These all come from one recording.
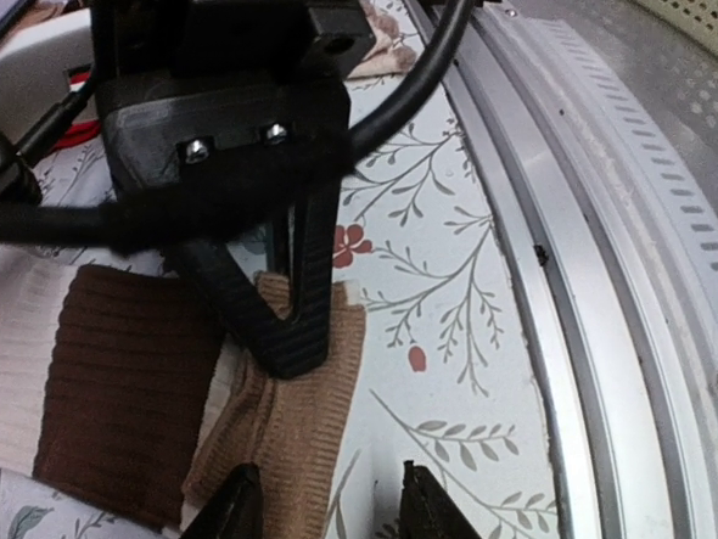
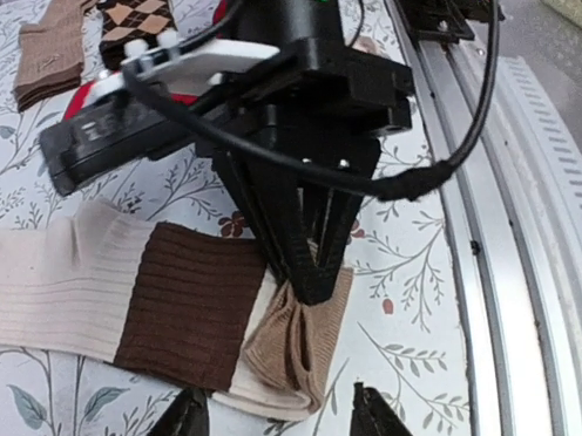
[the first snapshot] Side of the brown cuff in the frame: left.
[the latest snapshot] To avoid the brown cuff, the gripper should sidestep right.
